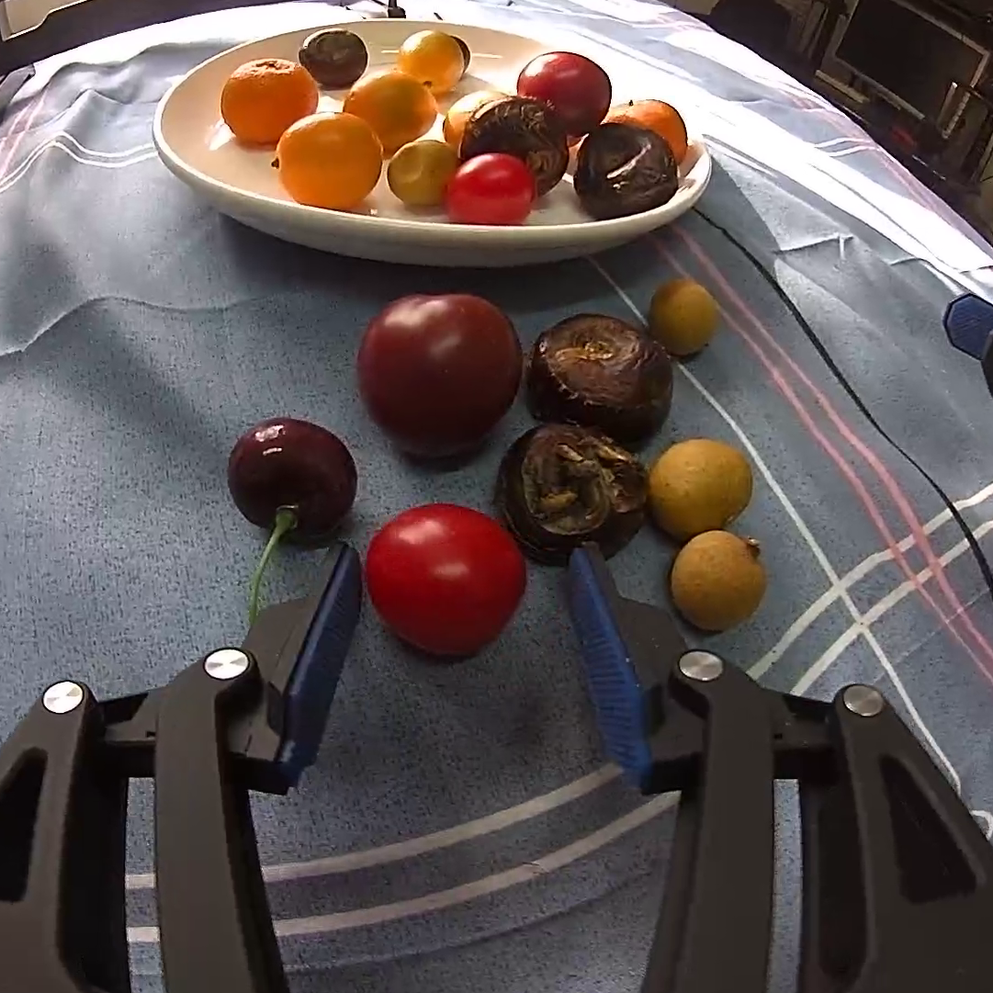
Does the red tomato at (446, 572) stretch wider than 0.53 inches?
Yes
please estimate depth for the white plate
8.5 inches
